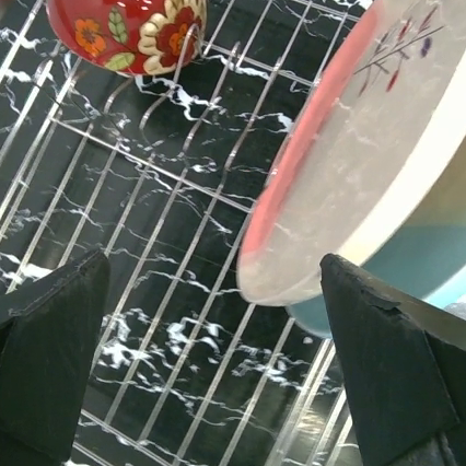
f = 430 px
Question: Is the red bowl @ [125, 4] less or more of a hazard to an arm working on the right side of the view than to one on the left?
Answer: less

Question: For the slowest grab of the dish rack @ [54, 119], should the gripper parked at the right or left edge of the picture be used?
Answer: right

